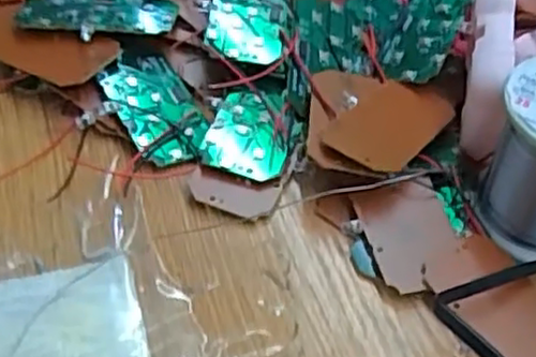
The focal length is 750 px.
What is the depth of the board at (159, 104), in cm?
34.4
